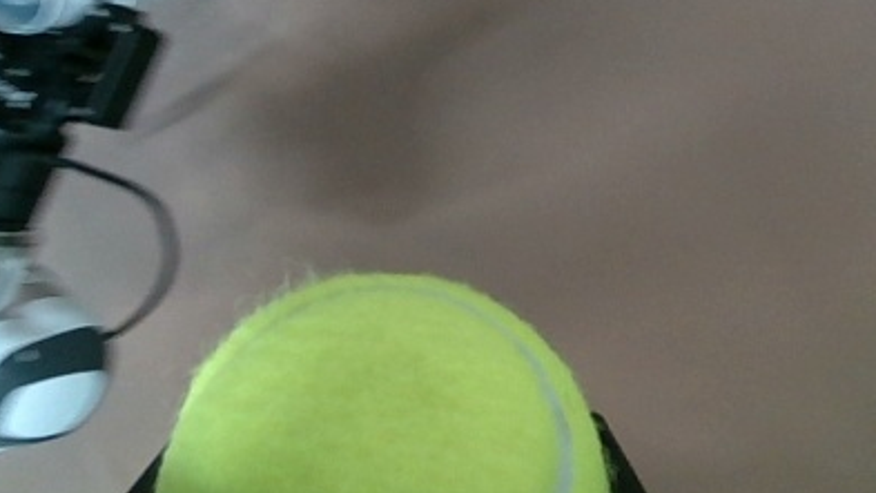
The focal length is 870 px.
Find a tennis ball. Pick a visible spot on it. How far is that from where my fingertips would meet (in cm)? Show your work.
Where the fingertips would meet: pixel (397, 444), depth: about 16.4 cm
Tennis ball: pixel (386, 489), depth: about 10.8 cm
Ahead = object depth - fingertip depth = 10.8 - 16.4 = -5.6 cm
Right of the fingertips: about 0.2 cm
Down from the fingertips: about -1.5 cm
Straight-line distance = sqrt(ahead^2 + right^2 + down^2) = sqrt((-5.6)^2 + 0.2^2 + (-1.5)^2) = 5.8 cm
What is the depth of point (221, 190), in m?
0.782
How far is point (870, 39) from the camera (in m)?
0.553
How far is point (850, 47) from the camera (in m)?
0.559
